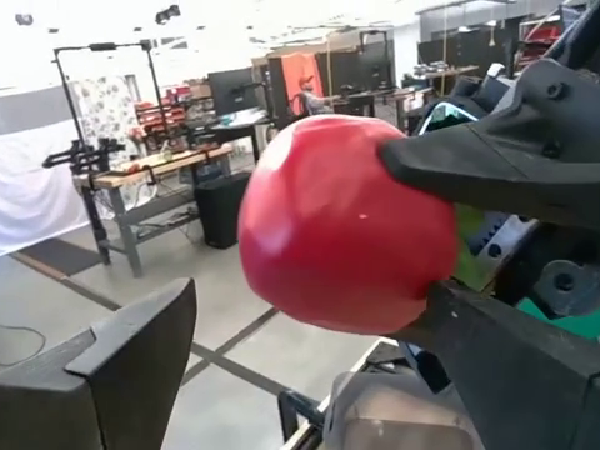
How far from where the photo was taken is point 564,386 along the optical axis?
2.53 inches

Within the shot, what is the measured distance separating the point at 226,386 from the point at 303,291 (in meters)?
2.092

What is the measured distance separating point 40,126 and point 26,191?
2.386 feet

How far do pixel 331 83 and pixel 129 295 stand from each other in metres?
3.494

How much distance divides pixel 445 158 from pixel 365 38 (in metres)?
5.791

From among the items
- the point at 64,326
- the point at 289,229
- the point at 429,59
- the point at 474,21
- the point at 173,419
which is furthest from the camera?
the point at 429,59

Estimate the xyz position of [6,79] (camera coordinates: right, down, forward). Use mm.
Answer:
(-3187, -1583, 4221)

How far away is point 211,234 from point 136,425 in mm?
3783

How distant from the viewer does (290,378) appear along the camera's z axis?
201.1cm

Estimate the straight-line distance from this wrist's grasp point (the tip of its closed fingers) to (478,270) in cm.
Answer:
8.9

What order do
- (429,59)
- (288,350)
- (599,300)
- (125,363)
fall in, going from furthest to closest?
(429,59) → (288,350) → (599,300) → (125,363)

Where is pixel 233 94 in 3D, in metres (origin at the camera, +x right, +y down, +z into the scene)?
(-0.726, -1.406, 4.341)

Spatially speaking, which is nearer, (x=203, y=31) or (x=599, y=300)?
(x=599, y=300)

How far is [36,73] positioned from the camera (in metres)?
4.357

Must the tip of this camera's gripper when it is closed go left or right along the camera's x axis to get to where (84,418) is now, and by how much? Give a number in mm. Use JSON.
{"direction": "left", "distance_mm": 35}

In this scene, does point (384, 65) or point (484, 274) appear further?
point (384, 65)

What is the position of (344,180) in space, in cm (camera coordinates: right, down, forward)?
(1.1, -1.1, 10.1)

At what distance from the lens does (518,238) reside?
156 mm

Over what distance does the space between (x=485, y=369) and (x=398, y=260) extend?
0.031m

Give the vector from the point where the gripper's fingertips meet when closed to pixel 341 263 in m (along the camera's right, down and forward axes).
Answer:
(0.005, -0.011, -0.009)

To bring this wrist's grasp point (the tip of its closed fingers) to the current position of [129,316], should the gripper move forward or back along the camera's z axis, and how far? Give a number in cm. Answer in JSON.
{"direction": "back", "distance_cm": 3.2}

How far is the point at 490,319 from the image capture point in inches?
3.21

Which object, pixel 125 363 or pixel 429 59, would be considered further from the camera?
pixel 429 59

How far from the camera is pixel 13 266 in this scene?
398.3 cm

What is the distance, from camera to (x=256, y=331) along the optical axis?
2441 mm

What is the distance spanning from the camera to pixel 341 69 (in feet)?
16.721

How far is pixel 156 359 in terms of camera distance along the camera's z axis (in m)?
0.078
